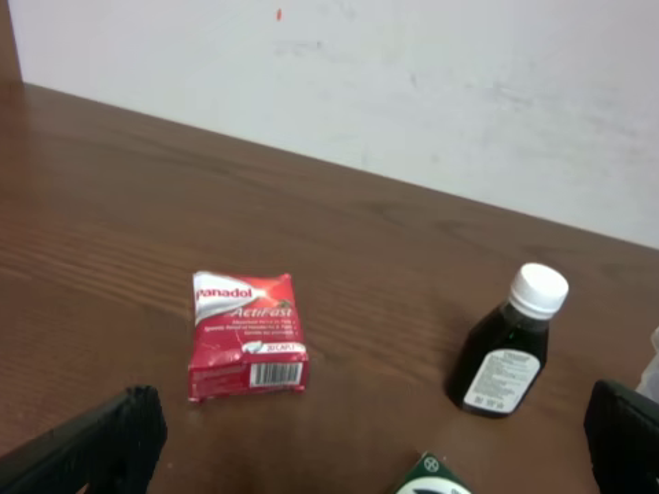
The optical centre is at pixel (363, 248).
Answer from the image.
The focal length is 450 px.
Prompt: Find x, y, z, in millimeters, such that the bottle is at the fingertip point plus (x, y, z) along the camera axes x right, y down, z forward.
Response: (87, 34, 181)

